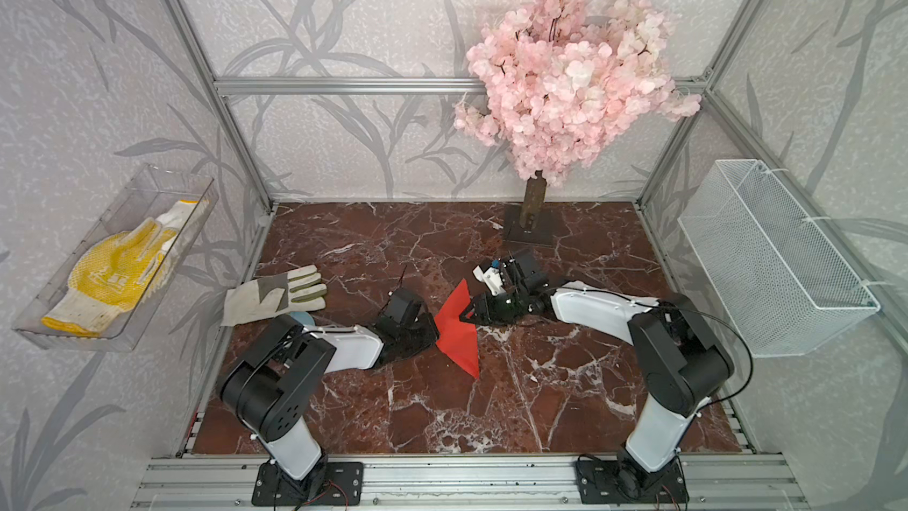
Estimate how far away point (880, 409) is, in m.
0.61
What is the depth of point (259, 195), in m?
1.22
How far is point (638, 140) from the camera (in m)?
1.12
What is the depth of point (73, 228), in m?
0.62
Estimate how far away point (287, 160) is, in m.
1.16
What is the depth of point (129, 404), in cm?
73.3
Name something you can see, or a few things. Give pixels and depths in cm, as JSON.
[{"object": "white wire mesh basket", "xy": [781, 280], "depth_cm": 63.5}, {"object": "white grey work glove", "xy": [301, 289], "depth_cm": 101.9}, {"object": "pink cherry blossom tree", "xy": [565, 82], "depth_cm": 61.0}, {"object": "horizontal aluminium back bar", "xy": [228, 86], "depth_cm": 95.4}, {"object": "aluminium base rail", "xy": [169, 485], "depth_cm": 76.9}]
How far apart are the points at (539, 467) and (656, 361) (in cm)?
42.2
